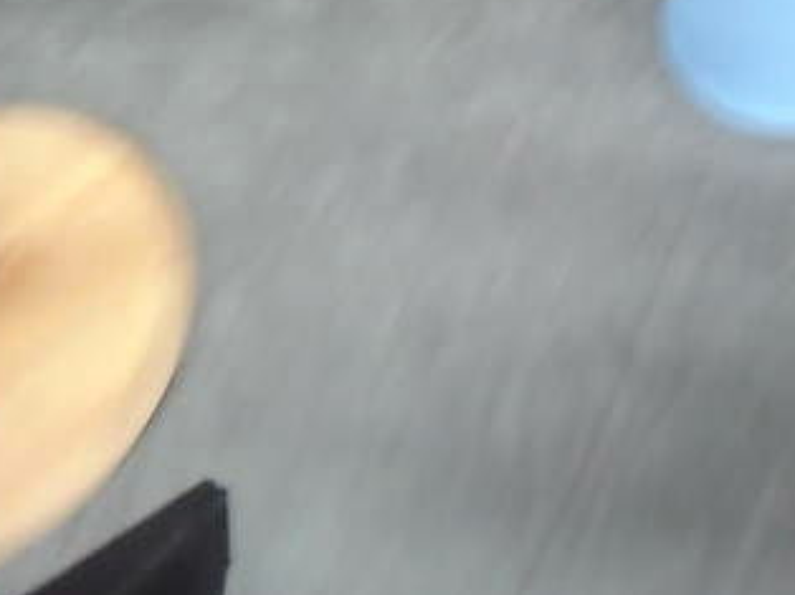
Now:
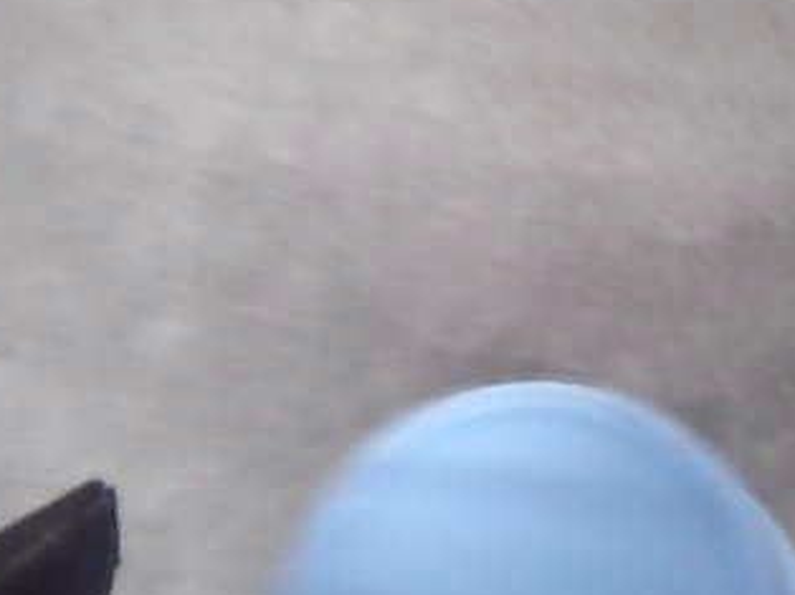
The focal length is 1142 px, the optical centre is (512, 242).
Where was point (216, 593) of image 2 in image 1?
[548, 11]
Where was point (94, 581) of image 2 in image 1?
on the gripper
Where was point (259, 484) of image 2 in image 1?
out of view
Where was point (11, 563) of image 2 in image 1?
on the gripper
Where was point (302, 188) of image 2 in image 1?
out of view
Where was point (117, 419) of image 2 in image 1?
out of view
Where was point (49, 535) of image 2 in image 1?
on the gripper
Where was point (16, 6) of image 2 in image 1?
out of view
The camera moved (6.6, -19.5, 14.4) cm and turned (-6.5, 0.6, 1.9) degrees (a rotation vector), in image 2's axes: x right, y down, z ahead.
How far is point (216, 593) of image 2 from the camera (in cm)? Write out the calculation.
Same point in image 1: (548, 11)
Lens distortion: small
With the camera's turn undone = (548, 11) rotated by (6.5, -0.6, -1.9) degrees = (527, -128)
Shift in y = -128 − 593 = -721 px
Pixels from centre = -128 − 242 = -370 px
Depth = (focal length × move down − pixels from centre × move ahead) ÷ shift = (1142 × (-19.5) − (-370) × 14.4) ÷ (-721) = (-22269 − (-5328)) ÷ (-721) = -16941 ÷ (-721) = 23.5 cm
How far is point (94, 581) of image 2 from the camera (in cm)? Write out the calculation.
Same point in image 1: it moves with the camera, so can't triangulate
Depth by eye ≈ 10.5 cm
